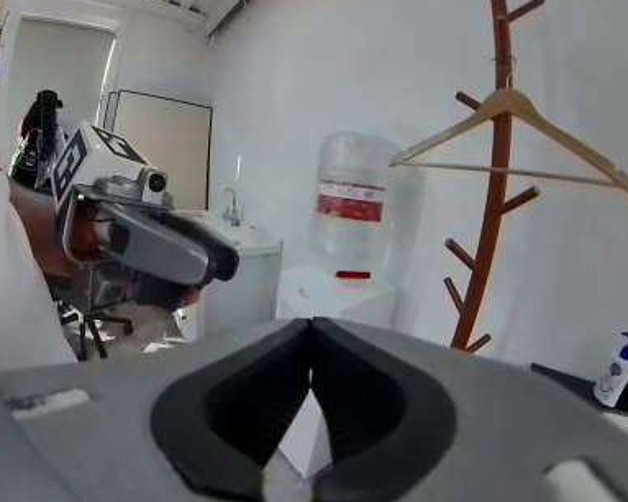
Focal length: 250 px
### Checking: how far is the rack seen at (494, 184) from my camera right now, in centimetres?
37.5 centimeters.

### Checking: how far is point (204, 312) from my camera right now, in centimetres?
121.4 centimeters.

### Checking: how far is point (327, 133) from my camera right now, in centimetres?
101.3 centimeters.

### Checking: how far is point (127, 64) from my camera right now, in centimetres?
175.9 centimeters.

